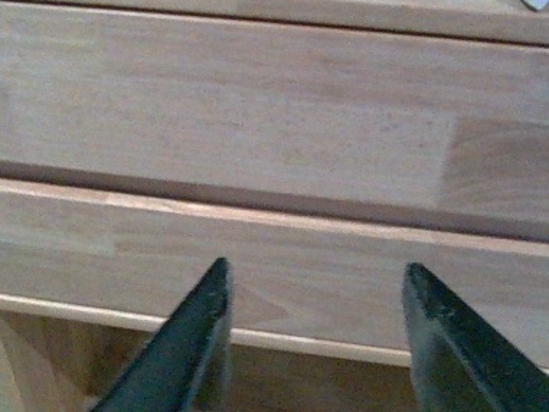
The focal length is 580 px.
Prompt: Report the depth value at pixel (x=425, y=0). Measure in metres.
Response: 0.335m

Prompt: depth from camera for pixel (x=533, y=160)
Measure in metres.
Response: 0.379m

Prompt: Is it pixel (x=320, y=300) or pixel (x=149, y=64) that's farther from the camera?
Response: pixel (x=320, y=300)

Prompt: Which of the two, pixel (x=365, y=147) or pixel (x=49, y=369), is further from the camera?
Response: pixel (x=49, y=369)

